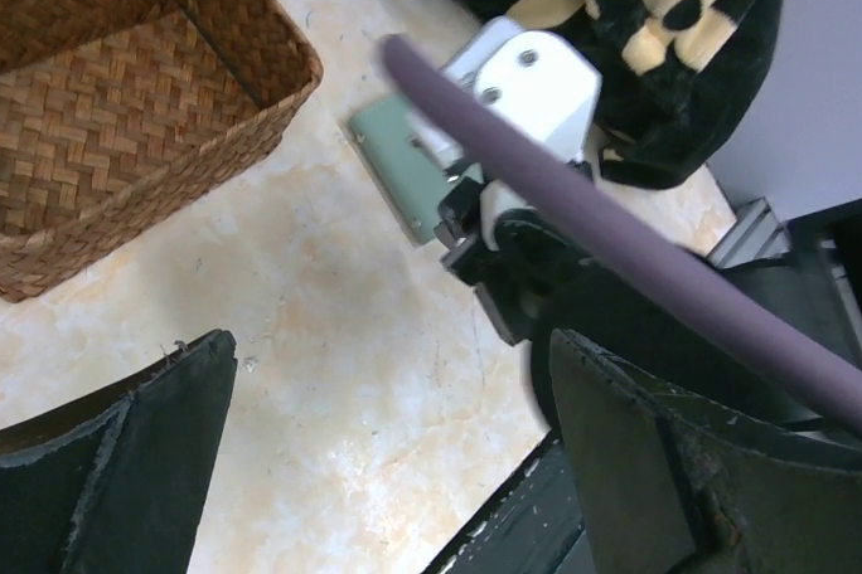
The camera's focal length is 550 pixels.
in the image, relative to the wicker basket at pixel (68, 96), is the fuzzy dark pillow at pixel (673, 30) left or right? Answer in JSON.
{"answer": "right"}
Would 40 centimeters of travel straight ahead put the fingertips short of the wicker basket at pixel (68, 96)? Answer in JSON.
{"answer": false}
